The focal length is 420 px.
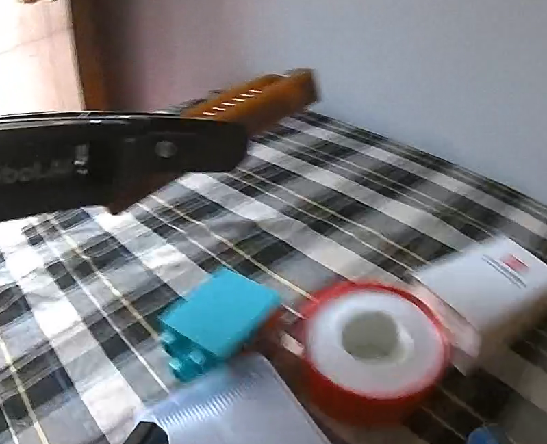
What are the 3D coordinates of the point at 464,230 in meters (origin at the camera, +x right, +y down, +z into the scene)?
(0.119, 0.002, 0.246)

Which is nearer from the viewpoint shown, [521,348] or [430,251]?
[521,348]

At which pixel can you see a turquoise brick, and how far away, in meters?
(215, 324), 0.146 meters

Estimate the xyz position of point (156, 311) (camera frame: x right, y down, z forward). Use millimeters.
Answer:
(-56, 41, 192)

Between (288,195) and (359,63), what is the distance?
0.19 m

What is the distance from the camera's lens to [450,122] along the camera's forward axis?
33.7cm

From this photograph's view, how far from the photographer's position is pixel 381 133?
1.304 feet

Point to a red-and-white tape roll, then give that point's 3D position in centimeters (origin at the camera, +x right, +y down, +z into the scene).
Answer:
[374, 344], at (3.7, 4.4, 14.7)

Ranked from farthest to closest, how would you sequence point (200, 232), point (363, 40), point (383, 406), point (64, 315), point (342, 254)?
1. point (363, 40)
2. point (200, 232)
3. point (342, 254)
4. point (64, 315)
5. point (383, 406)

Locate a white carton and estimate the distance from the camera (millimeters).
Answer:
[489, 285], 163 millimeters

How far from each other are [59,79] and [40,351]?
0.62 meters

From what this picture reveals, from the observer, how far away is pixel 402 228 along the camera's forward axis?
0.25 metres

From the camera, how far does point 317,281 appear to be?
0.21 meters

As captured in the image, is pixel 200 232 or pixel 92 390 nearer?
pixel 92 390

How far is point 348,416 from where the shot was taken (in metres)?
0.14

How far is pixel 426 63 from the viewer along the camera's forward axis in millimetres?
333

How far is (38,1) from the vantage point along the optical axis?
0.56 metres

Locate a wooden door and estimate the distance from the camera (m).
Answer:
(64, 13), 0.570 m

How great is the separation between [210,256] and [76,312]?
0.08 meters

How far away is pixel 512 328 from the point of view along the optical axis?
161 mm

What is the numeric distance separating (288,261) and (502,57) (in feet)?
0.77
